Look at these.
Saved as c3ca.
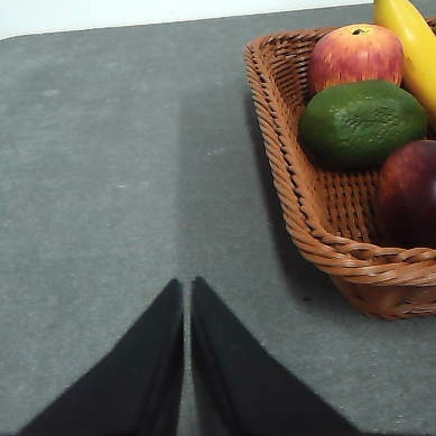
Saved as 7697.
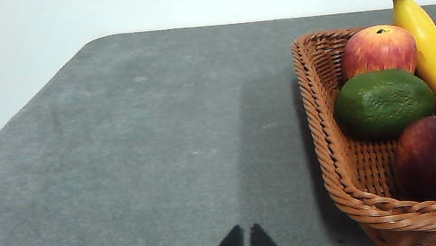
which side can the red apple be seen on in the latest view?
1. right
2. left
1.
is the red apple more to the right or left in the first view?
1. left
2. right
2.
